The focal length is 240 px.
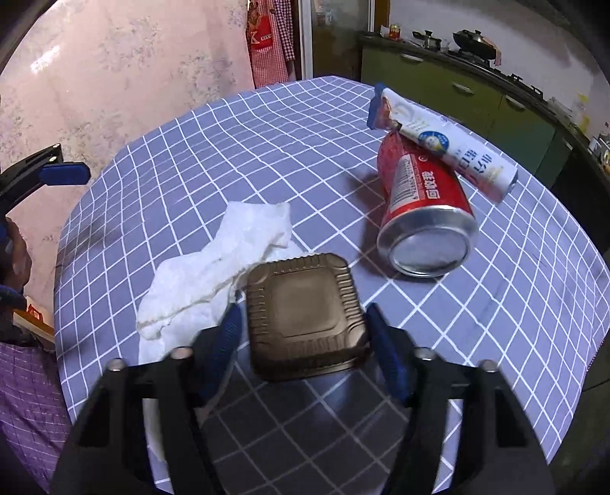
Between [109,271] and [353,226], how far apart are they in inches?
8.66

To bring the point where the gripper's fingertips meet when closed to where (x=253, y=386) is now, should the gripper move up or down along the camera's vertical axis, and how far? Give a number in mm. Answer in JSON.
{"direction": "down", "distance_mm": 40}

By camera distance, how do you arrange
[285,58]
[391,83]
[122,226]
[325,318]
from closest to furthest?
1. [325,318]
2. [122,226]
3. [285,58]
4. [391,83]

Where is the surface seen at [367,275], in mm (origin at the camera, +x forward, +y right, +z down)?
(150, 44, 17)

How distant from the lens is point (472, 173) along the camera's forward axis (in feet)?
0.305

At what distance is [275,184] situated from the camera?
0.207 meters

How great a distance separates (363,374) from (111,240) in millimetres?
253

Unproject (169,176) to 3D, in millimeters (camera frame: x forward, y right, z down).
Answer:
(232, -153, -86)

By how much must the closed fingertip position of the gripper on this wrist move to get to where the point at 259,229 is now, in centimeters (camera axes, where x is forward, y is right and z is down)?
(3.0, -3.0, -5.1)

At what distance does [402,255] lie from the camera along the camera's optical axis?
0.127 metres

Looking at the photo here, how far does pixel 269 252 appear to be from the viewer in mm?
157

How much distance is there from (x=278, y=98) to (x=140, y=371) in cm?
39.2

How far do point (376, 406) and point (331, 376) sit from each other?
0.106 ft

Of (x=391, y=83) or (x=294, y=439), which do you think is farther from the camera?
(x=391, y=83)

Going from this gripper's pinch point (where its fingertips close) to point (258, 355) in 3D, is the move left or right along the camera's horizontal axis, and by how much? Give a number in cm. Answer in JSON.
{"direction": "left", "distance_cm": 2.1}

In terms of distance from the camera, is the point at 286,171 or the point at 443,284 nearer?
the point at 443,284

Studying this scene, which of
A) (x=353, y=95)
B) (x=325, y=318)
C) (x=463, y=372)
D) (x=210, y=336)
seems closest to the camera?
(x=463, y=372)

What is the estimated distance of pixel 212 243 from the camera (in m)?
0.158

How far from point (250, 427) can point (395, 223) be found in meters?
0.136

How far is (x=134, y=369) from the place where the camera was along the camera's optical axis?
61mm

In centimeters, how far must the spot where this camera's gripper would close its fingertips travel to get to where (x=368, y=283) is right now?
4.8

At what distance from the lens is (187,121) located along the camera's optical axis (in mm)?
272

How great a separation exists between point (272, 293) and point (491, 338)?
15.2 cm

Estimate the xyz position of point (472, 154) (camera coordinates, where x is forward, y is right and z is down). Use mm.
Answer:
(91, 90, -50)

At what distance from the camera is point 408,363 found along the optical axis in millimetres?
70

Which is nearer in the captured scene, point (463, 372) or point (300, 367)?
point (463, 372)

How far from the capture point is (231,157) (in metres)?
0.241
